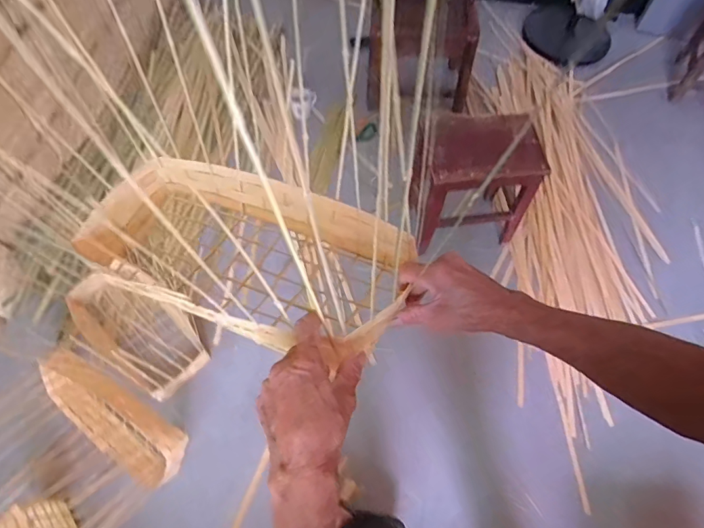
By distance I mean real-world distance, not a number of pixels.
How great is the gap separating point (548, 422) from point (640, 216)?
79.5 centimetres

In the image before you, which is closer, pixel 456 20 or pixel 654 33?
pixel 456 20

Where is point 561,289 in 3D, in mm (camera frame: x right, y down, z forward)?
(668, 84, 1433)

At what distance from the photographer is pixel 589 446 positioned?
1.191m

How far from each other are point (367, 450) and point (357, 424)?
0.073 metres

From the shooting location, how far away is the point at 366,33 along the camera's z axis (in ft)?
5.669

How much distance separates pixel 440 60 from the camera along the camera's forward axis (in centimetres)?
178.9

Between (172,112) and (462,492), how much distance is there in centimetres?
159.7

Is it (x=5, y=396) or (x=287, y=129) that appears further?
(x=287, y=129)

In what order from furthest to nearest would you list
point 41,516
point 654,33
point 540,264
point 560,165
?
point 654,33
point 560,165
point 540,264
point 41,516

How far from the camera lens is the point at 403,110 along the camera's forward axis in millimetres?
1644

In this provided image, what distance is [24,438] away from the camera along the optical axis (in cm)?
121.2

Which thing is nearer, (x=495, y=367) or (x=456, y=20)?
(x=495, y=367)

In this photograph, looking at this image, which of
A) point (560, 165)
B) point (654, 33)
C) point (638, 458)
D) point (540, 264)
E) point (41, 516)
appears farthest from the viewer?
point (654, 33)

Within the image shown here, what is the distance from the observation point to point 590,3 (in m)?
1.853

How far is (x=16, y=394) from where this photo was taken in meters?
1.213

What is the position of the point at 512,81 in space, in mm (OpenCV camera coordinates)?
(660, -741, 1910)

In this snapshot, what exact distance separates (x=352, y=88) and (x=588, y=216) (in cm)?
94.2

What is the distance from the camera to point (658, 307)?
4.544 feet

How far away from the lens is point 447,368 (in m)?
1.256

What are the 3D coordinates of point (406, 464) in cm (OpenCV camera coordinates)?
(14.7, 53.7, 117.7)

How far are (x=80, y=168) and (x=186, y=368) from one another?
2.724 feet

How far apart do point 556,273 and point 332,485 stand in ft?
4.329
